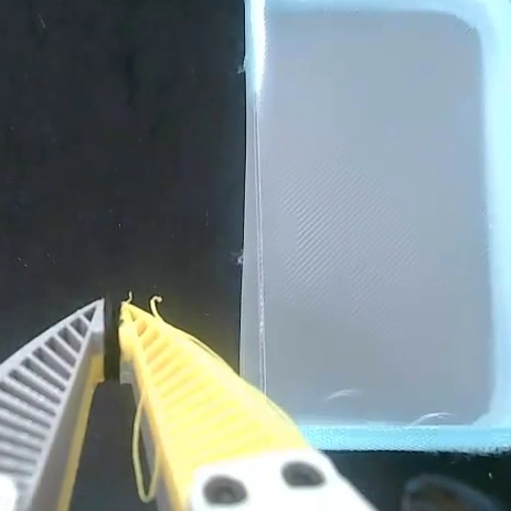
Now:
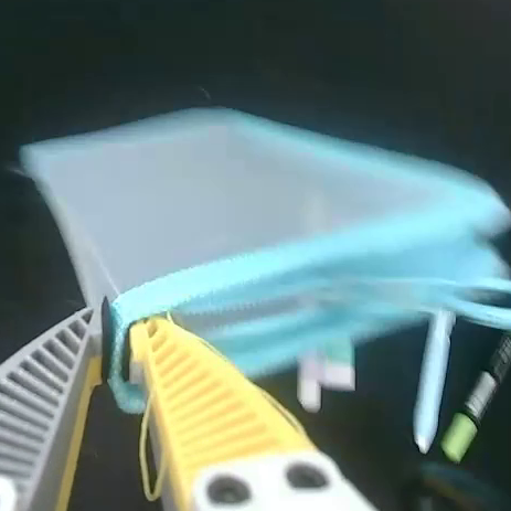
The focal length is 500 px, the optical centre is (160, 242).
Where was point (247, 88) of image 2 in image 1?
out of view
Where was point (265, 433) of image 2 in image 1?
on the gripper
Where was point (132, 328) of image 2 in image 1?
moved
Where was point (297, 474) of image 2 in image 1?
on the gripper
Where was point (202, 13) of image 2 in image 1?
out of view
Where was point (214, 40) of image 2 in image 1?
out of view
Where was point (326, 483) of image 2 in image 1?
on the gripper
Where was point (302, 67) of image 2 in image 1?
out of view
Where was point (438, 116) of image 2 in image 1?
out of view
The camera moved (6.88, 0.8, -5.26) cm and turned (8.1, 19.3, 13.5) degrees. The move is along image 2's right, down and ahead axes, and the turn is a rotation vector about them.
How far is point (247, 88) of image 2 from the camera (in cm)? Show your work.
In image 1: out of view, so can't triangulate
Depth by eye ≈ 37.0 cm
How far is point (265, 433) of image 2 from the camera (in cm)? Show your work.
In image 1: it moves with the camera, so can't triangulate
Depth by eye ≈ 8.7 cm
